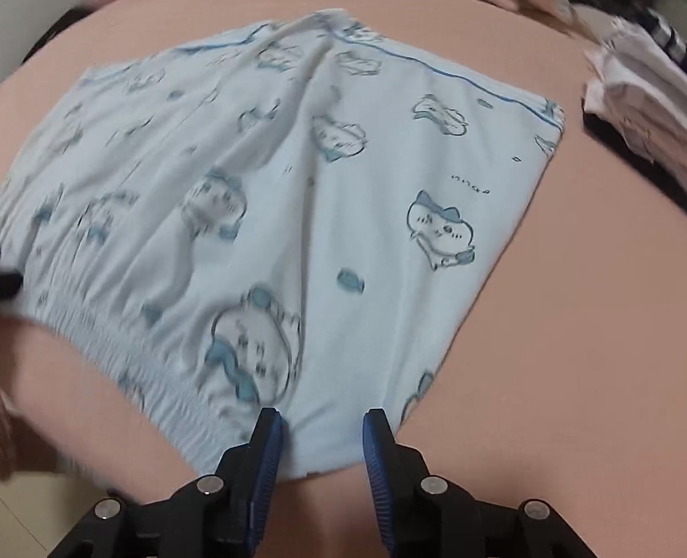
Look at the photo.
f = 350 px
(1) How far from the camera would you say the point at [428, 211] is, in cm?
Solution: Around 17.0 cm.
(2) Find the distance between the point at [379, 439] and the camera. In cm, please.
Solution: Around 9.2 cm.
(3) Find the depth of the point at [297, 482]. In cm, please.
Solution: Around 11.7 cm.
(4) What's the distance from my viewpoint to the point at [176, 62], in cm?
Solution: Around 27.0 cm.
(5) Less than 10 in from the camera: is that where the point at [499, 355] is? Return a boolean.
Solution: True
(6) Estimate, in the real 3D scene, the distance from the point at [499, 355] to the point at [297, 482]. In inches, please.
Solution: Around 4.1 in.
